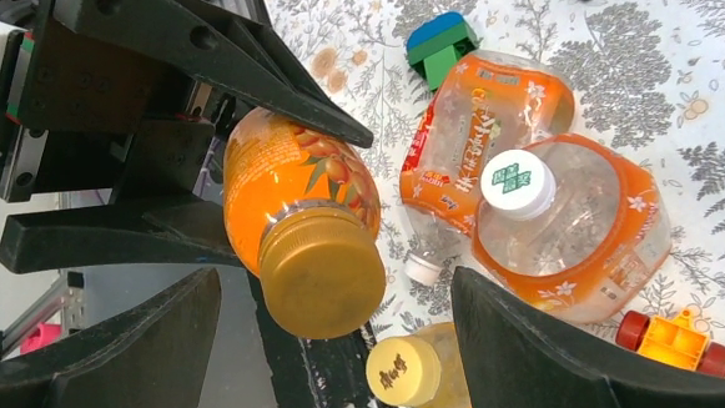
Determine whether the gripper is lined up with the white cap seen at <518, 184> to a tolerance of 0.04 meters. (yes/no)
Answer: no
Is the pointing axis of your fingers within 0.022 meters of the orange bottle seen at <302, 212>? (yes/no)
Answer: yes
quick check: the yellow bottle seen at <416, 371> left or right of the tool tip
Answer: right
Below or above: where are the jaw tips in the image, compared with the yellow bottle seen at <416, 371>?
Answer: above
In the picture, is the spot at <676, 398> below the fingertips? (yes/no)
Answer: yes
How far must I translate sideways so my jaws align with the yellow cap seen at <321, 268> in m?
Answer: left by 0.004 meters
